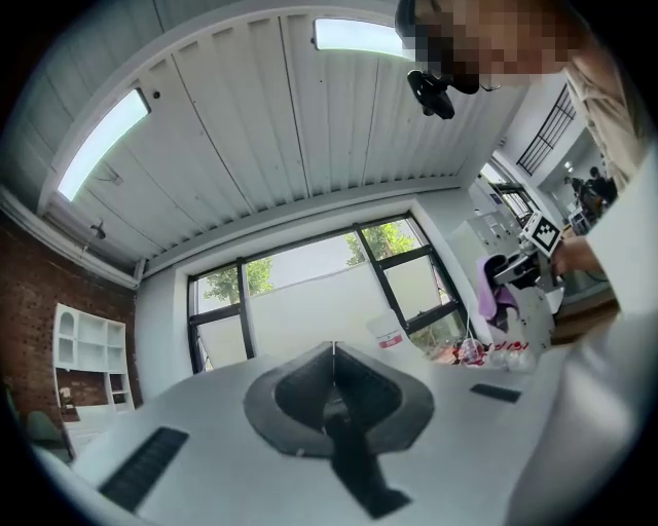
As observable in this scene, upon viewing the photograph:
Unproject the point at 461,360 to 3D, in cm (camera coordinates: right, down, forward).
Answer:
(144.8, 108.2, 126.0)

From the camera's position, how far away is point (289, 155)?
4.302 feet

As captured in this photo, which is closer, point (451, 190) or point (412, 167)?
point (412, 167)

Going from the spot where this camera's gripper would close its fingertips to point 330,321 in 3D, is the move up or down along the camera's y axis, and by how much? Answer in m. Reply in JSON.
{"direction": "down", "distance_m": 0.617}

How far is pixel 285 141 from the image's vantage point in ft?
3.832

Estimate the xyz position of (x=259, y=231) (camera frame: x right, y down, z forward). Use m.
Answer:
(-0.895, -0.398, 1.823)

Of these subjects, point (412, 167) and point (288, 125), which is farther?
point (412, 167)

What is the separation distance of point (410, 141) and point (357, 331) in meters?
2.360

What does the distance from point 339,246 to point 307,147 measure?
4.160 feet

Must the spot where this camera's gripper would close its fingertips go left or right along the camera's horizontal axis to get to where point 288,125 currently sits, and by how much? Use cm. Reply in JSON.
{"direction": "left", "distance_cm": 37.4}

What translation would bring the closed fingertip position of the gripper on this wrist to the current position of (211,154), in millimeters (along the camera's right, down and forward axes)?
(-1057, -1009, 881)

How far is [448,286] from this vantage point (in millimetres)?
1779

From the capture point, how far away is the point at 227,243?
177.2cm

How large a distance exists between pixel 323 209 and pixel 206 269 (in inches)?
75.32

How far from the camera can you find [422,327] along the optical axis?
158.9 centimetres

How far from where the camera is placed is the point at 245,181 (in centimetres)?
137.6

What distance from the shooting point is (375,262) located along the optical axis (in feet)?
6.251

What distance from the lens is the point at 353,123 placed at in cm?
117.6

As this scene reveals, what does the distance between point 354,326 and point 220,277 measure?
1993 millimetres

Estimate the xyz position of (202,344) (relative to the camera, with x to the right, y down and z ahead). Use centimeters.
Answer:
(-178.3, 112.7, 163.4)

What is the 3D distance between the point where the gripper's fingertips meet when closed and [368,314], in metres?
1.783

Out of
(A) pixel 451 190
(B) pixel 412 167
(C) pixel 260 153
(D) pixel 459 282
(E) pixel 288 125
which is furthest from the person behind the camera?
(A) pixel 451 190

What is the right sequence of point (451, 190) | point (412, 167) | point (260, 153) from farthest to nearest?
point (451, 190) → point (412, 167) → point (260, 153)

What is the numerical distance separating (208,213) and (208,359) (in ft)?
6.283

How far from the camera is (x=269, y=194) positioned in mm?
1649

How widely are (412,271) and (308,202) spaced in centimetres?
164.4

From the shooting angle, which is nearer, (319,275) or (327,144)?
(327,144)
